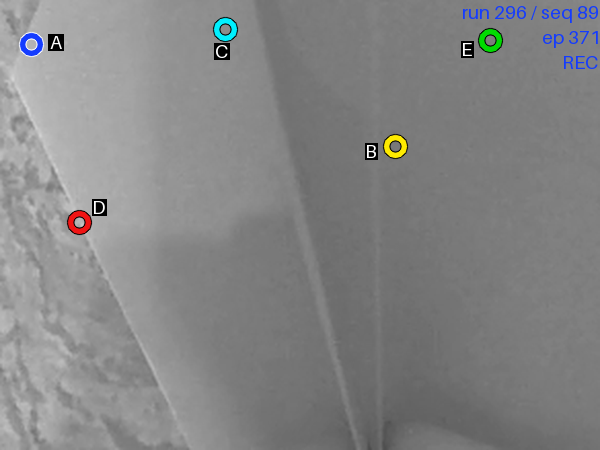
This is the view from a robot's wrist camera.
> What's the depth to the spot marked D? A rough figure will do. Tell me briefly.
The depth is 12 cm.
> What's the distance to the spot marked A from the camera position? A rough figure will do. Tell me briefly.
Maybe 13 cm.
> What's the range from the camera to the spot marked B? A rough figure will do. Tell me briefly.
Approximately 11 cm.
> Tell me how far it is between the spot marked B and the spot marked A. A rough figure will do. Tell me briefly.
I'd say 6 cm.
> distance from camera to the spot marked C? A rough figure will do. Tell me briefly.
Around 12 cm.
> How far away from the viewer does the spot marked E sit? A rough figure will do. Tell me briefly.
Around 11 cm.
